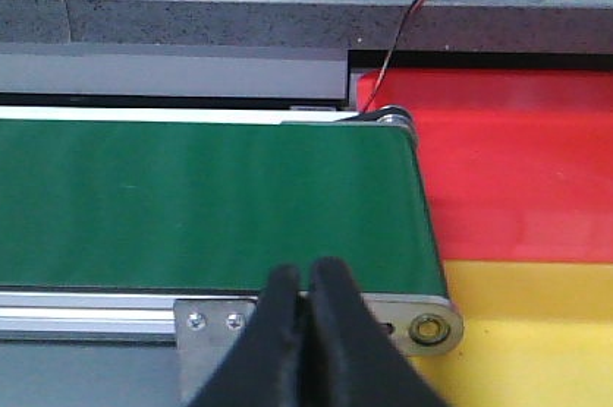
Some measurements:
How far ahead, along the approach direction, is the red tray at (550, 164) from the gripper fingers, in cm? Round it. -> 38 centimeters
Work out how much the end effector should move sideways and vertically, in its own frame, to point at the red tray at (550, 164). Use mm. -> 179 millimeters right, 140 millimeters down
